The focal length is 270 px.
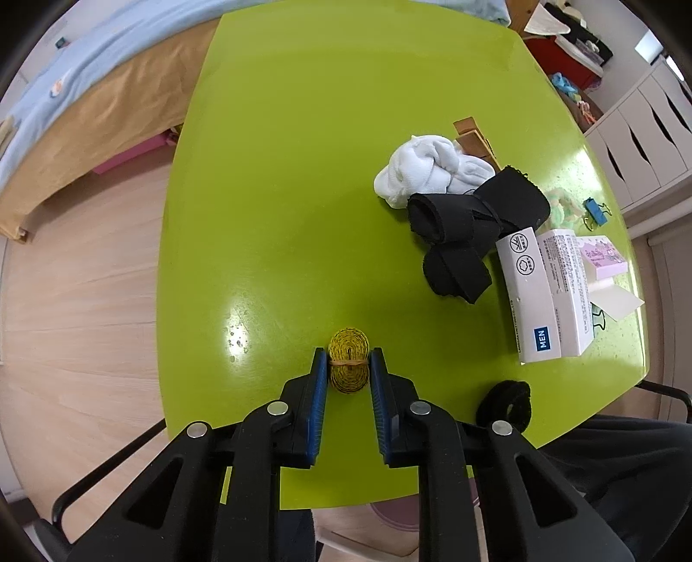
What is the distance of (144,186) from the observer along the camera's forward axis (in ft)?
1.813

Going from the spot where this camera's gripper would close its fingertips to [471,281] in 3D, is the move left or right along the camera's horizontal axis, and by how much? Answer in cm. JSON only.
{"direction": "right", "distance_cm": 5.7}

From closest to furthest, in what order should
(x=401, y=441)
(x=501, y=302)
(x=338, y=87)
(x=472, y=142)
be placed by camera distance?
(x=401, y=441) < (x=472, y=142) < (x=501, y=302) < (x=338, y=87)

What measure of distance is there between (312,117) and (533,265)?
166mm

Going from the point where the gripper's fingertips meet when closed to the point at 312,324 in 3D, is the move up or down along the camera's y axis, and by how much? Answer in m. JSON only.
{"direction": "up", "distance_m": 0.019}

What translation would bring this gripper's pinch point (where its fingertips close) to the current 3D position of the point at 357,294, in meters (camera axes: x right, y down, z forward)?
(0.005, -0.034, 0.006)

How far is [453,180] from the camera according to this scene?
0.389 ft

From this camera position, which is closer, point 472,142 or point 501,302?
point 472,142

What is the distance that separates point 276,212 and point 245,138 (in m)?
0.069

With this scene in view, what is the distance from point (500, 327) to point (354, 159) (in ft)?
0.441

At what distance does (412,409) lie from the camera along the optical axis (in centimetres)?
7.6

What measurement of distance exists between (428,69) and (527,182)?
166 millimetres

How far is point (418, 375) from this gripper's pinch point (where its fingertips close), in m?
0.037

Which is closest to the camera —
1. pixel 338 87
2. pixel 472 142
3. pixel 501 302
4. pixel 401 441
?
pixel 401 441

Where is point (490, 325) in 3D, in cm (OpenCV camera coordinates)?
(8.1, 1.9, 13.7)

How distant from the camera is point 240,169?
148mm

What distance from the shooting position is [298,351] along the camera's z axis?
13.1 centimetres

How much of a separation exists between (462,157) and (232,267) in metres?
0.137

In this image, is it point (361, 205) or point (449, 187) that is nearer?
point (449, 187)

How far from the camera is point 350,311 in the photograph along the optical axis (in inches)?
5.32

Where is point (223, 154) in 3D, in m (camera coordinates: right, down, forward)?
(-0.086, -0.095, 0.150)

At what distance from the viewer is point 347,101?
6.33 inches

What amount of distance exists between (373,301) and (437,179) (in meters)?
0.069

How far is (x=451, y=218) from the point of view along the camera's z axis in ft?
0.328

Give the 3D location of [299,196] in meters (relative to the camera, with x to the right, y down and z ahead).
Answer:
(-0.028, -0.055, 0.145)

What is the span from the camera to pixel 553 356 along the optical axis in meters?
0.098

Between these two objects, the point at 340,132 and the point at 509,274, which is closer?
the point at 509,274
